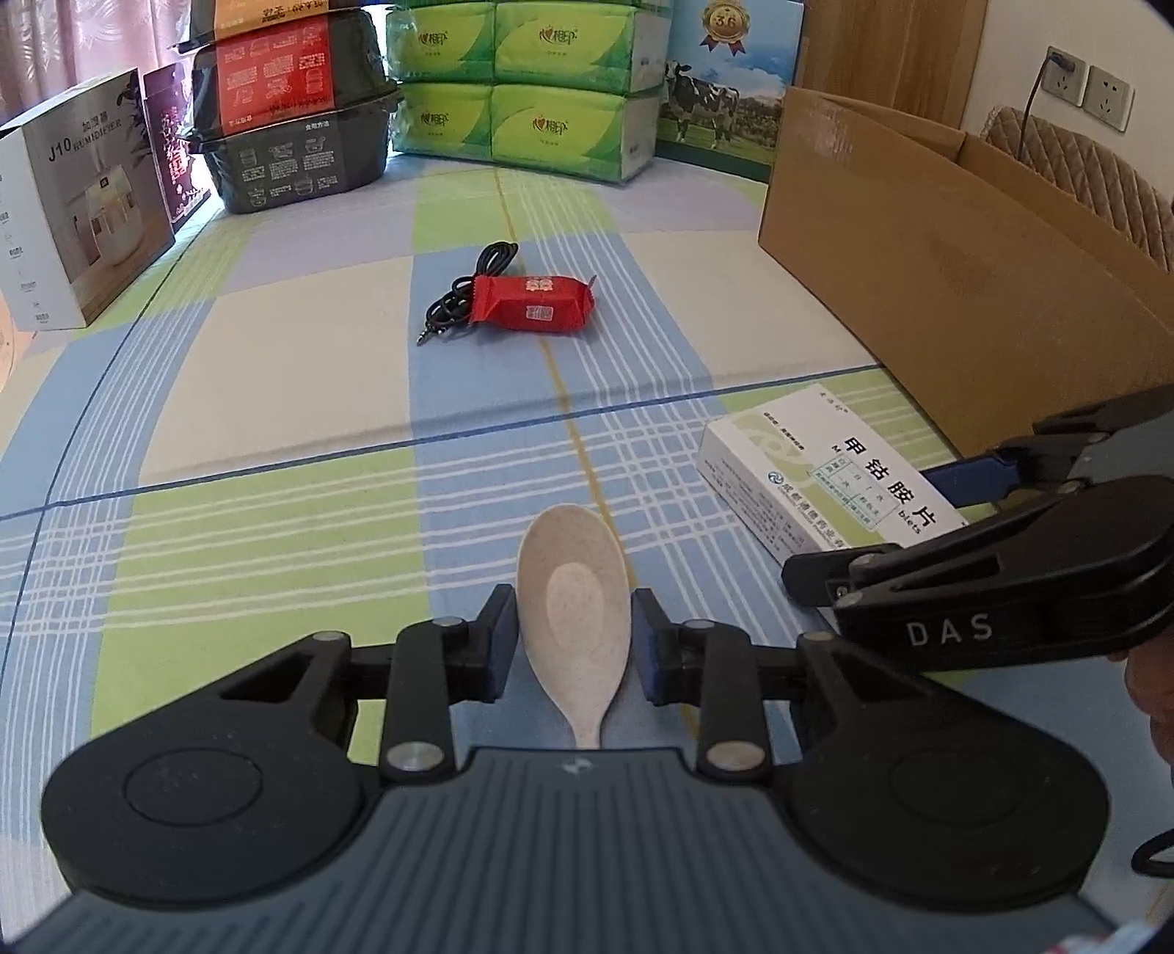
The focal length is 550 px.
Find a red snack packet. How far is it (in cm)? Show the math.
Position in the image: (532, 303)
Opposite edges: (473, 303), (594, 304)
Size in pixels = sqrt((594 - 473)^2 + (304 - 303)^2) = 121 px
Real size: about 6.3 cm
Depth = focal length * real size / size in pixels = 550 * 6.3 / 121 = 28.6 cm
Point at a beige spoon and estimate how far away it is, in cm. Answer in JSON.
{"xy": [572, 574], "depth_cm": 15.7}
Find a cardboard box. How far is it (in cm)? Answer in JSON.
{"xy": [1004, 306], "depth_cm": 18.2}
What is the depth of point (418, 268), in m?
0.323
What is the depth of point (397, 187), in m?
0.426
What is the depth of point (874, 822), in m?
0.044
